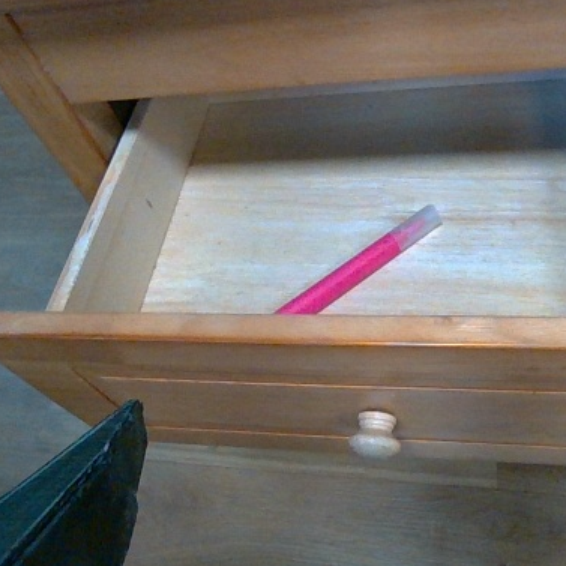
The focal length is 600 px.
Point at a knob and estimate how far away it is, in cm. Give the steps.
Location: (374, 440)
Opposite edges: (375, 410), (375, 458)
Apparent span = 458 − 410 = 48 px
Actual span ≈ 2.2 cm
Distance = focal length × actual span ÷ apparent span = 600 × 2.2 ÷ 48 = 27.5 cm
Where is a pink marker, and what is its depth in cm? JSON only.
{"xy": [391, 245], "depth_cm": 37.9}
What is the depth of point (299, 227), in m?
0.412
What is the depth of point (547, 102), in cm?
43.4
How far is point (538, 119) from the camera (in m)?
0.427
